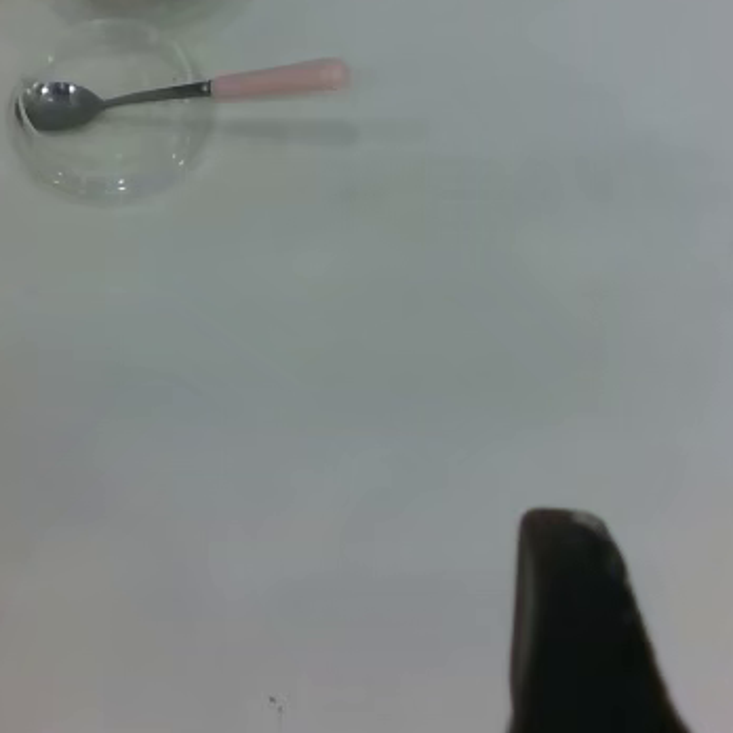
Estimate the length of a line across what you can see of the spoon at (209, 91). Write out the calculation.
True span ≈ 14.4 cm
Edges: (19, 109), (349, 79)
Apparent span = √((349 − 19)² + (109 − 79)²) = 331 px
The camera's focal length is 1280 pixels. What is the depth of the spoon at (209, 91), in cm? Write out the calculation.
Distance = focal length × true span ÷ apparent span = 1280 × 14.4 ÷ 331 = 55.7 cm
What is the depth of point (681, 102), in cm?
55.5
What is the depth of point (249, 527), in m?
0.47
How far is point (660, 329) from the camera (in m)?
0.50
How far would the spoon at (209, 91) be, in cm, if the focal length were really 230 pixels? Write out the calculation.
Distance = focal length × true span ÷ apparent span = 230 × 14.4 ÷ 331 = 10.0 cm
